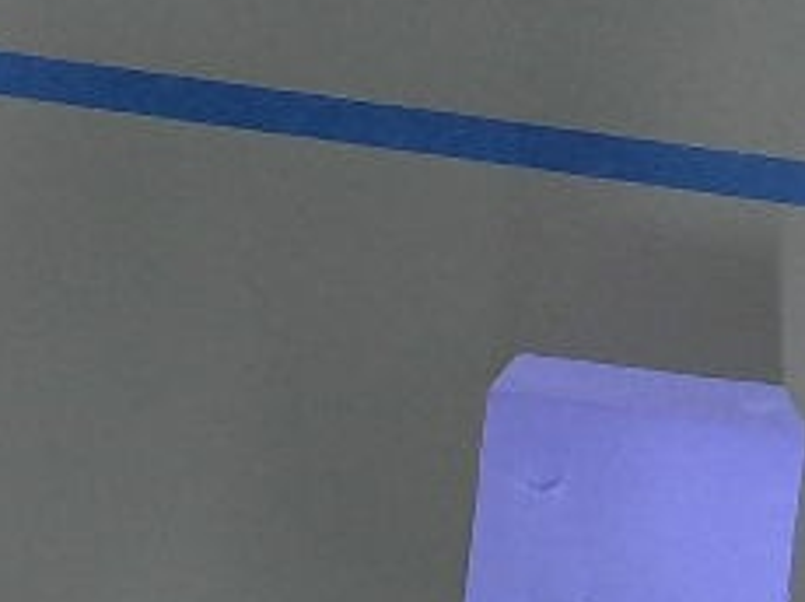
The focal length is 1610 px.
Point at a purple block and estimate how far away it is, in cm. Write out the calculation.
Position in the image: (638, 488)
Opposite edges: (472, 528), (789, 564)
Apparent span = √((789 − 472)² + (564 − 528)²) = 319 px
Actual span ≈ 6.0 cm
Depth = focal length × actual span / apparent span = 1610 × 6.0 / 319 = 30.3 cm
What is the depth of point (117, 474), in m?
0.373
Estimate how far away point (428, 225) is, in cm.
36.6
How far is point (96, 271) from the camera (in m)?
0.372
